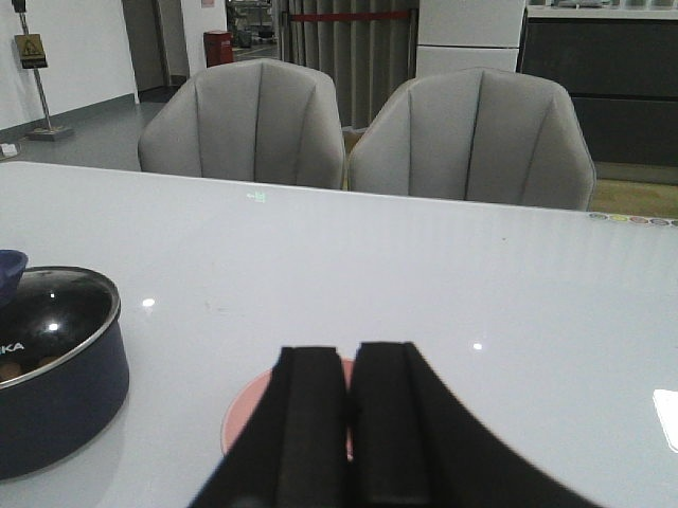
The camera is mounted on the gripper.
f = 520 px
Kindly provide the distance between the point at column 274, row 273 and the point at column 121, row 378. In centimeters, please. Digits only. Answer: 26.3
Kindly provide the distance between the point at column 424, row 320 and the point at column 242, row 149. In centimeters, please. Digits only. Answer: 82.4
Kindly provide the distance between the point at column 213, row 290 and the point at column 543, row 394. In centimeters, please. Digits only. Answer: 37.6
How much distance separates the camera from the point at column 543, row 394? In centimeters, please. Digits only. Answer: 46.8
